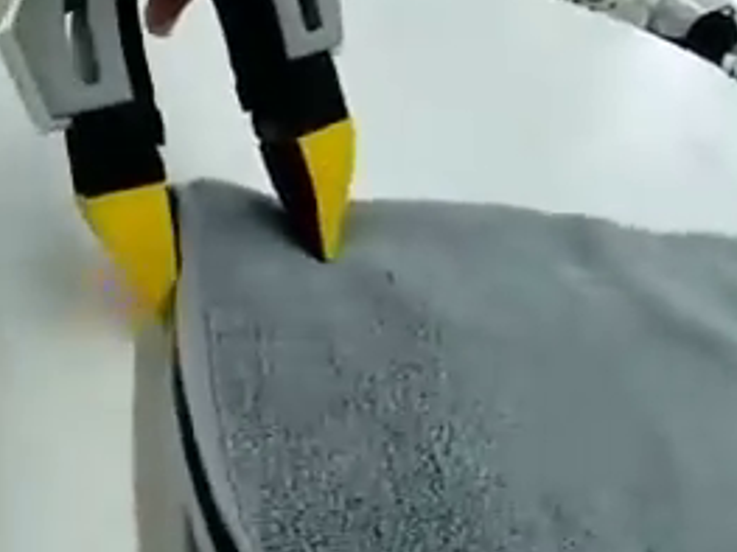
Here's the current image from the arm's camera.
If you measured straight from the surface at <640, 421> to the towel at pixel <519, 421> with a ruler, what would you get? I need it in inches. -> 2.0 inches
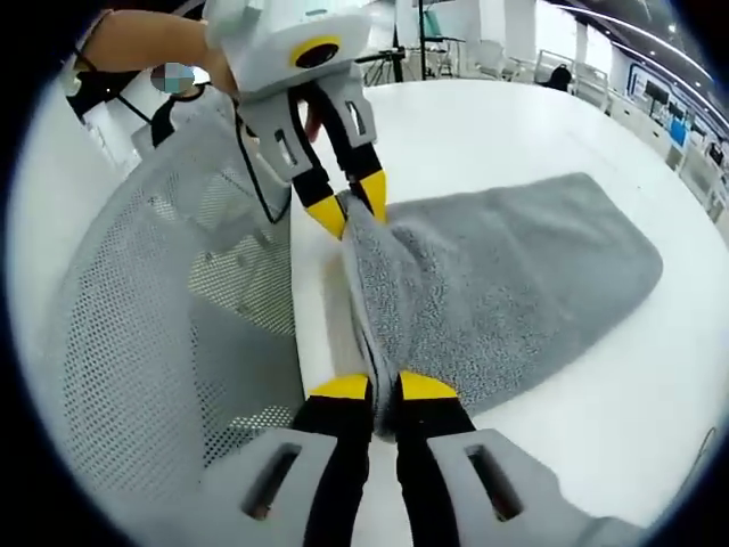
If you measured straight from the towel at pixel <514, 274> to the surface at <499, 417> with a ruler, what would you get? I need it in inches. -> 4.5 inches
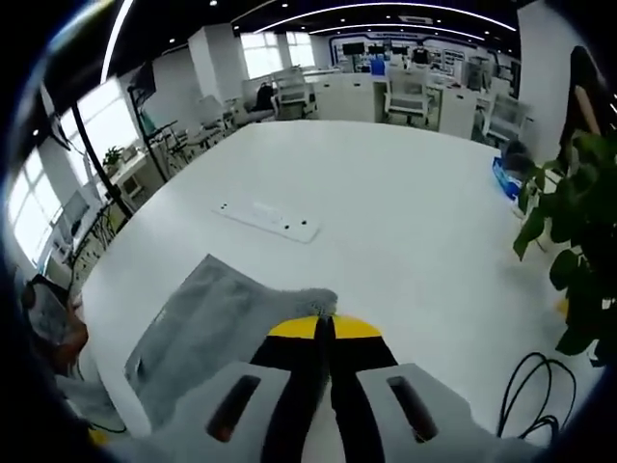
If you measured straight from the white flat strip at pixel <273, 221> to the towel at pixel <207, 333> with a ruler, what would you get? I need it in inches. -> 9.7 inches
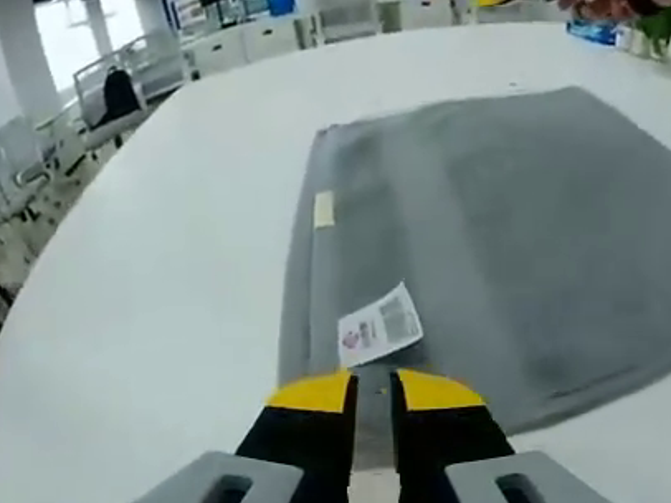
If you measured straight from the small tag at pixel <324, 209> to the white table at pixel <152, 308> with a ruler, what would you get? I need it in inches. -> 6.3 inches
